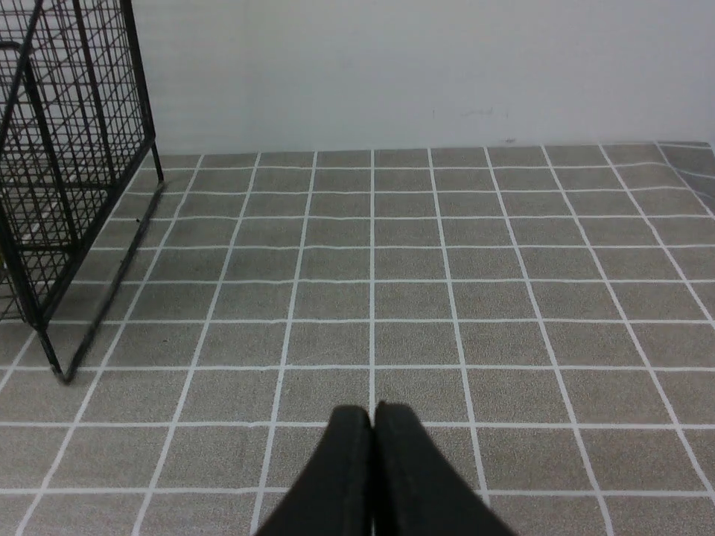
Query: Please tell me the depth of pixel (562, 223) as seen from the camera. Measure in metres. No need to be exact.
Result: About 0.46 metres
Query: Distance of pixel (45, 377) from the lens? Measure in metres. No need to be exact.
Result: About 0.35 metres
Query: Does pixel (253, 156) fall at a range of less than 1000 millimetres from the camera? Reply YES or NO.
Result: YES
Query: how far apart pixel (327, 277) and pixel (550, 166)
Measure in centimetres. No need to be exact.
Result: About 22 centimetres
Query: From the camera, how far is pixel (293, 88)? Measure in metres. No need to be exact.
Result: About 0.54 metres
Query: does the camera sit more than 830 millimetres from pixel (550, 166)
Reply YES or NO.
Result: NO
